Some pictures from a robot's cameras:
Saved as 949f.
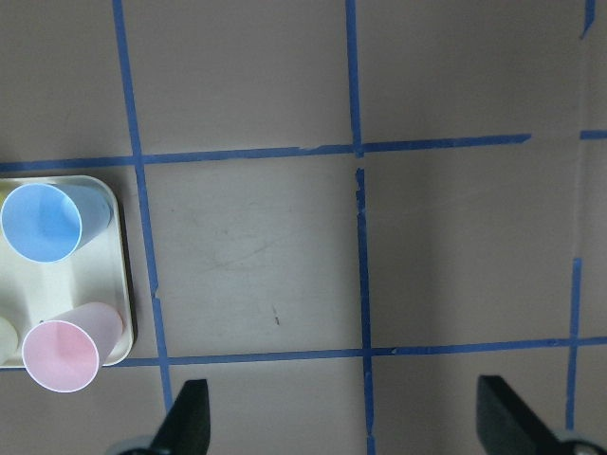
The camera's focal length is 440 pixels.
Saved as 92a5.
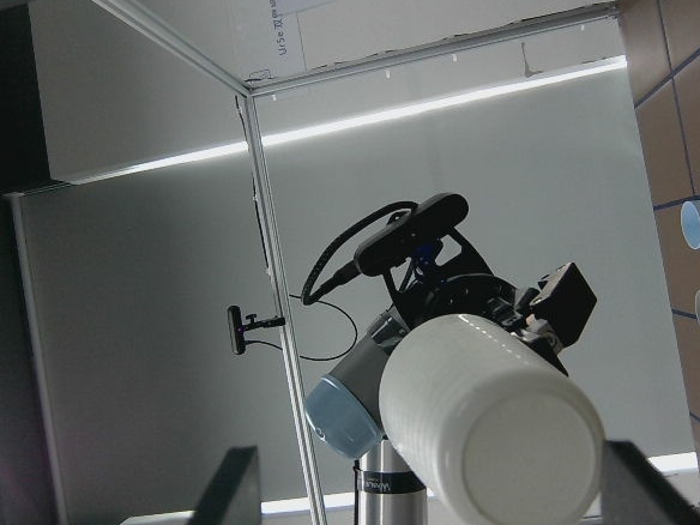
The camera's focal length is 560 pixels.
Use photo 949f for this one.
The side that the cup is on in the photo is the left.
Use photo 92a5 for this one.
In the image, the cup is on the right.
